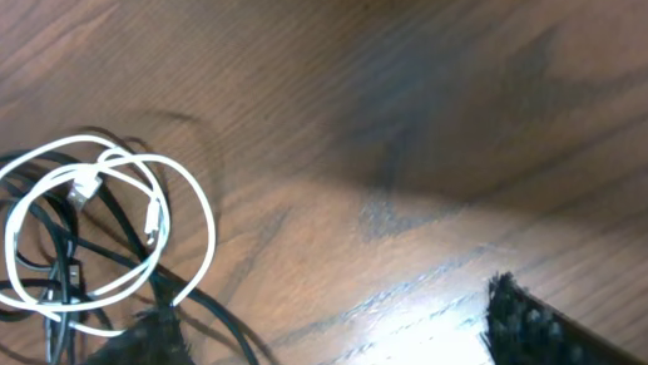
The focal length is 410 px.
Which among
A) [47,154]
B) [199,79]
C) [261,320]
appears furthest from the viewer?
[47,154]

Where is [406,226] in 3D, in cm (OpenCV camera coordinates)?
(4.2, 2.2, 20.4)

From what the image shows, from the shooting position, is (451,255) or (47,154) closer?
(451,255)

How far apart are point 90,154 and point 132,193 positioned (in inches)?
1.72

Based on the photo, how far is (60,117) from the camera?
27.9cm

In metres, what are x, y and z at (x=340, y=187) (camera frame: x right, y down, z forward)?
(0.009, 0.003, 0.216)

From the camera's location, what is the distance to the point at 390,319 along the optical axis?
20.4 cm

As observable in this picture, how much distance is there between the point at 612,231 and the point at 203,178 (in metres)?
0.210

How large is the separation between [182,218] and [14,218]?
0.125 metres

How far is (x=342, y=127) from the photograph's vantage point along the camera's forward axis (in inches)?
8.55

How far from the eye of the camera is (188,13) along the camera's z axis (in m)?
0.252

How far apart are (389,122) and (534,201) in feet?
0.258

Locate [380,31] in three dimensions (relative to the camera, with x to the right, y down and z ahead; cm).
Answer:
(3.0, -7.9, 21.4)

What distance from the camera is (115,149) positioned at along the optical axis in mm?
258

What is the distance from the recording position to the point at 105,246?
0.261 meters

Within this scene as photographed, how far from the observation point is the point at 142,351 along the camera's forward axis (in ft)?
0.247

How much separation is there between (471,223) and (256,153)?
121 mm

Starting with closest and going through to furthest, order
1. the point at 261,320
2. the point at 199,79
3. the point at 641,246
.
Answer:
the point at 641,246, the point at 261,320, the point at 199,79

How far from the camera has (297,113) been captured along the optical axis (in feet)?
0.740

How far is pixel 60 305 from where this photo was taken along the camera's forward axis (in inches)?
10.08

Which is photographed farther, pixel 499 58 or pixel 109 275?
pixel 109 275

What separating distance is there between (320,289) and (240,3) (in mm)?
172

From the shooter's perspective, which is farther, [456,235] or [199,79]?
[199,79]
